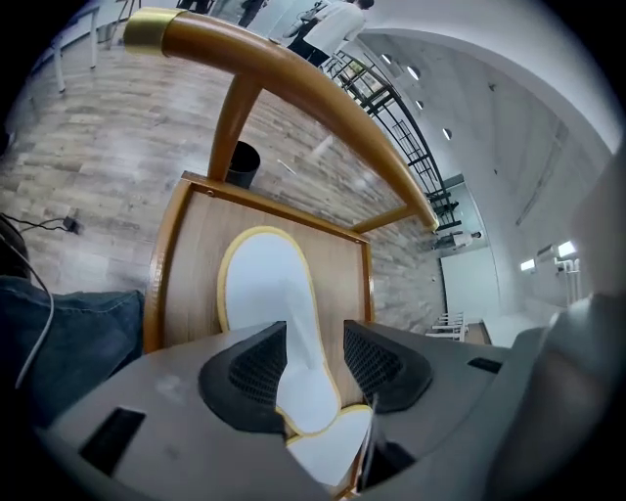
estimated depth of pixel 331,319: 18.7 centimeters
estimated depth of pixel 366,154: 11.0 centimeters
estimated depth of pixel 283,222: 17.6 centimeters
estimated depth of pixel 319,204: 124.0 centimeters
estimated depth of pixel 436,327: 269.5 centimeters
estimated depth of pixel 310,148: 139.2 centimeters
